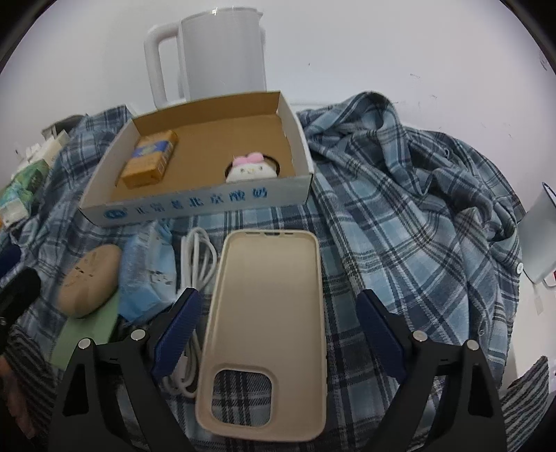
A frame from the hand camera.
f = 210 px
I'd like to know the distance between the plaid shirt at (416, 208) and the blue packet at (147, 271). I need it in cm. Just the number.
23.2
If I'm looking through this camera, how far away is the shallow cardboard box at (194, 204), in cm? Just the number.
17.5
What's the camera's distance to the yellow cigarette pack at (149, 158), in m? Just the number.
0.210
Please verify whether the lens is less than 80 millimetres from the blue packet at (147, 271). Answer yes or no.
no
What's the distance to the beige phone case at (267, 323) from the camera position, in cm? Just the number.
12.6
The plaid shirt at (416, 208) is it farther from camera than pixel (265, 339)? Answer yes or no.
yes
